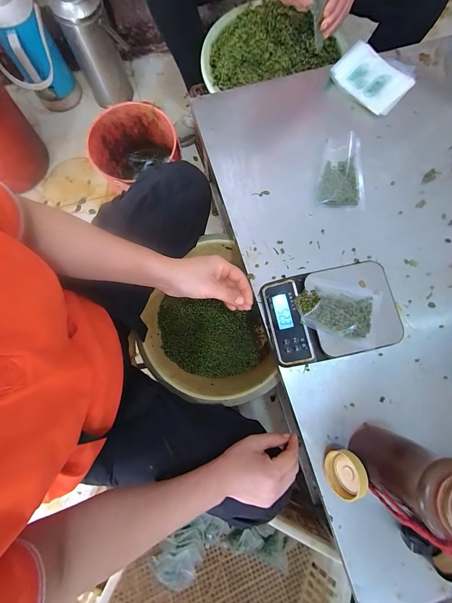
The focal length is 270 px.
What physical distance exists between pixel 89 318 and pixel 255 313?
0.426m

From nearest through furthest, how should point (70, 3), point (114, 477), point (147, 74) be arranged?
point (114, 477) < point (70, 3) < point (147, 74)

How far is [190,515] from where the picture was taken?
367 millimetres

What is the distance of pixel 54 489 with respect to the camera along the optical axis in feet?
1.299

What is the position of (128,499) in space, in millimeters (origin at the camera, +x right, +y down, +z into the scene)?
(-132, 268, 367)

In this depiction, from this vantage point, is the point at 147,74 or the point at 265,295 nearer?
the point at 265,295

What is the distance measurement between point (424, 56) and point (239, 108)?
1.477 ft

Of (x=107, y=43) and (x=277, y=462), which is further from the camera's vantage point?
(x=107, y=43)

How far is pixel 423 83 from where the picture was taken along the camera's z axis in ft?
1.987

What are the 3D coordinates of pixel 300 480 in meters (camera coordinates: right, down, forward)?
(0.124, 0.299, 0.454)

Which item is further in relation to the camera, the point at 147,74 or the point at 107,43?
the point at 147,74

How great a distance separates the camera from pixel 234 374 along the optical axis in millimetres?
699

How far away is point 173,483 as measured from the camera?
0.382 meters

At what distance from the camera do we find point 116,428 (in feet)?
1.513

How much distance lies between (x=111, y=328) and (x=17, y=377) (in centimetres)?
22.8

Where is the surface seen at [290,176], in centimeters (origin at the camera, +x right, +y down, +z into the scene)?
(13.2, -25.5, 55.6)

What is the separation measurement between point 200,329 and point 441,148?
65.8cm

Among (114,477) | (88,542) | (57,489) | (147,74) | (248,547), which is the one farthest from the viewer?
(147,74)

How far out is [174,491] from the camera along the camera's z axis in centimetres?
37.4

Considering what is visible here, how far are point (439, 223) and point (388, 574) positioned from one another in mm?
630

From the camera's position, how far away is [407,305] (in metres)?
0.519

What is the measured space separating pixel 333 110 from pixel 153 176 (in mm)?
405

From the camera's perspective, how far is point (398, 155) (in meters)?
0.569
